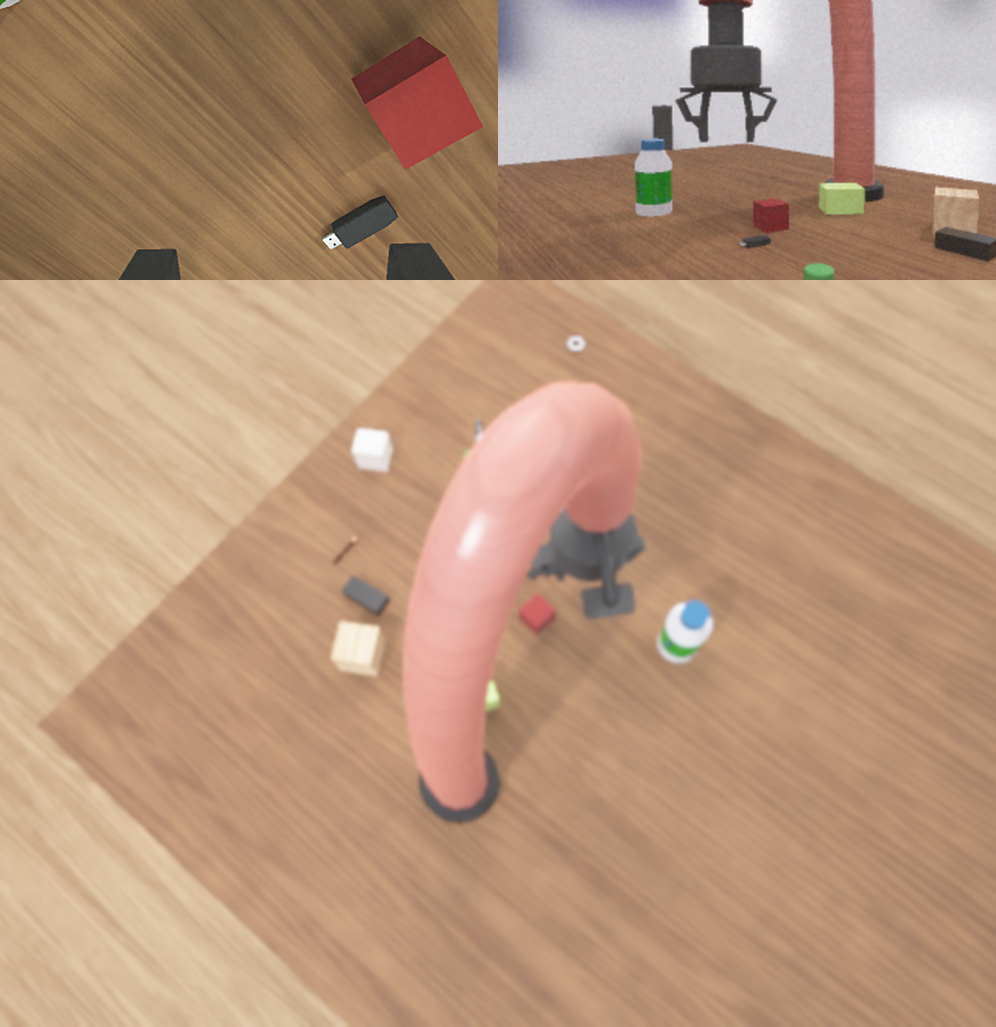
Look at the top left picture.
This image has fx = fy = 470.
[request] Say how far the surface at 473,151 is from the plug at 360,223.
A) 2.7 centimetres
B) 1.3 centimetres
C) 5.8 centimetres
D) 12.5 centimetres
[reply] C) 5.8 centimetres
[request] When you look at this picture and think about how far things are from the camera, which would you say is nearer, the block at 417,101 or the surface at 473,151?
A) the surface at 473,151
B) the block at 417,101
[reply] B) the block at 417,101
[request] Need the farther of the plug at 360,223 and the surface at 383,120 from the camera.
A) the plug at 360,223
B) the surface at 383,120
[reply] A) the plug at 360,223
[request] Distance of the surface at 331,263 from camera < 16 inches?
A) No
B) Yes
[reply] B) Yes
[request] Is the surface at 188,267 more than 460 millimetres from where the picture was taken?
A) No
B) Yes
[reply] A) No
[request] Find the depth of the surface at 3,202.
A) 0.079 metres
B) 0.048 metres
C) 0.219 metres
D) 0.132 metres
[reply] C) 0.219 metres
